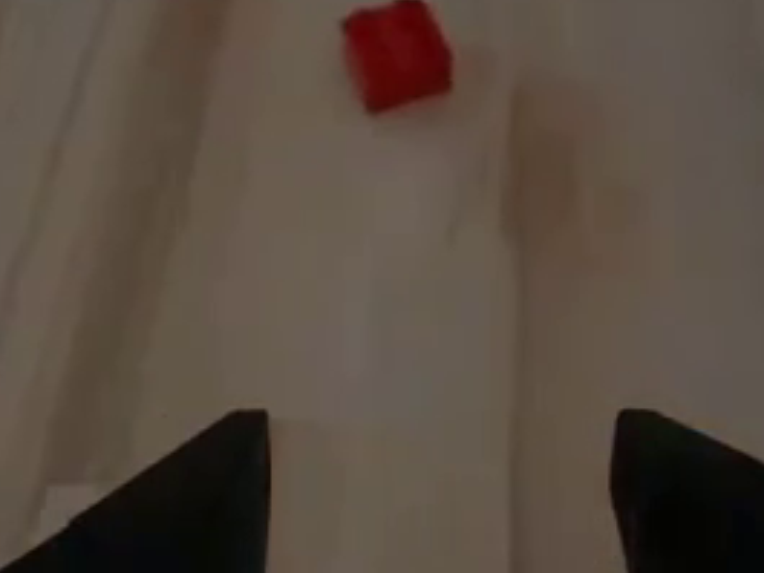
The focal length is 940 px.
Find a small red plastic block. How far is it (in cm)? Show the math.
Position in the image: (396, 53)
Edges: (347, 68), (446, 38)
Size in the image = √((446 − 347)² + (68 − 38)²) = 103 px
True size ≈ 3.6 cm
Distance from the camera = focal length × true size / size in the image = 940 × 3.6 / 103 = 32.9 cm
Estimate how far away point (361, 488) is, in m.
0.271
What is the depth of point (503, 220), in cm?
31.3
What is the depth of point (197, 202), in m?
0.322
